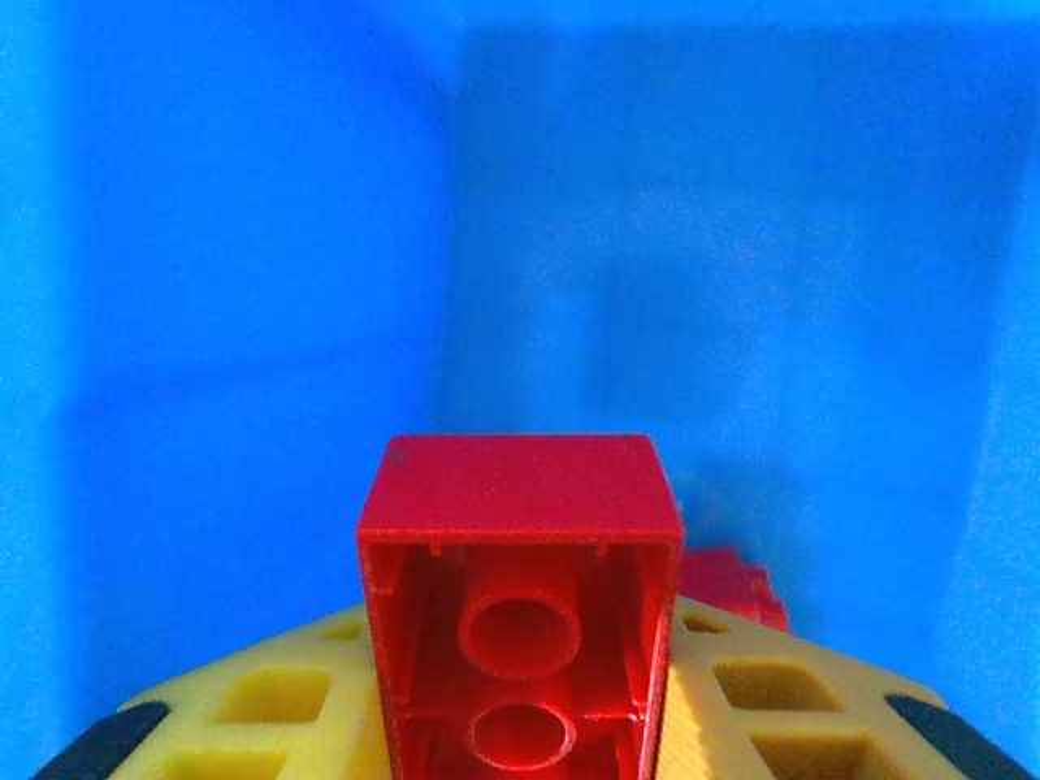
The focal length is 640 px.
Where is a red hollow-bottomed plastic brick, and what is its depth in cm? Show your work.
Location: (472, 629)
Endpoints: (368, 607), (671, 607)
Apparent size = 671 - 368 = 303 px
True size ~ 3.0 cm
Distance from the camera = focal length * true size / apparent size = 640 * 3.0 / 303 = 6.3 cm
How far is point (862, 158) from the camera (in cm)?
13.9
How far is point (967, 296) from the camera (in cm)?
13.9
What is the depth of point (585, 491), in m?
0.065
